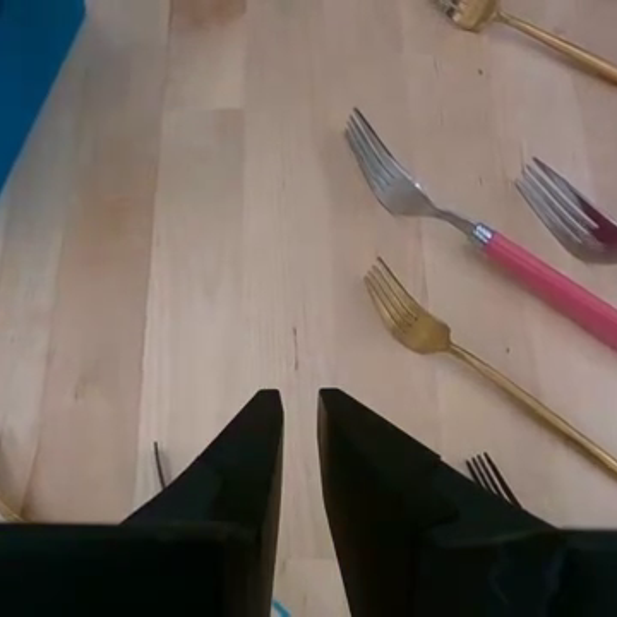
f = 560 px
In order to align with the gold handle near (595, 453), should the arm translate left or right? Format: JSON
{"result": "right"}

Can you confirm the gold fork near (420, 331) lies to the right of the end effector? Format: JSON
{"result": true}

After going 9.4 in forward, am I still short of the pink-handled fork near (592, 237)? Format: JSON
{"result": false}

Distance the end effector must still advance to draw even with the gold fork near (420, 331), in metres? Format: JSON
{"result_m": 0.146}

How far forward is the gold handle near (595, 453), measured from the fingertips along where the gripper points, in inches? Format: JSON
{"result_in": 4.6}

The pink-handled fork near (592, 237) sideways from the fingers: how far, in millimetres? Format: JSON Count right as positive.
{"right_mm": 160}

